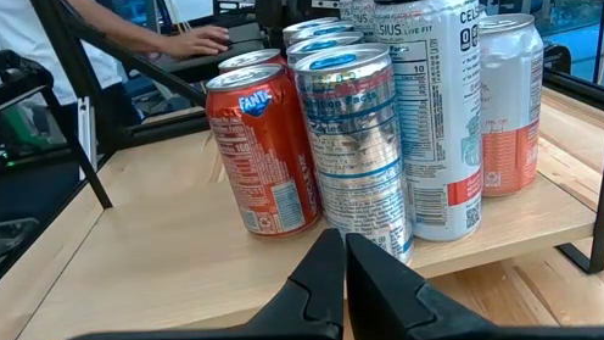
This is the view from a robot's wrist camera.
distance camera to the spot at pixel (376, 282) = 7.3 centimeters.
the spot at pixel (246, 155) depth value = 26.7 centimeters.
which farther the spot at pixel (80, 269) or the spot at pixel (77, 194) = The spot at pixel (77, 194).
the spot at pixel (435, 15) depth = 19.7 centimeters.
farther one between the spot at pixel (28, 240) and the spot at pixel (344, 184) = The spot at pixel (28, 240).
range the spot at pixel (376, 282) to the spot at pixel (246, 155) = 20.3 centimeters.
the spot at pixel (80, 269) → the spot at pixel (28, 240) length = 23.3 centimeters.
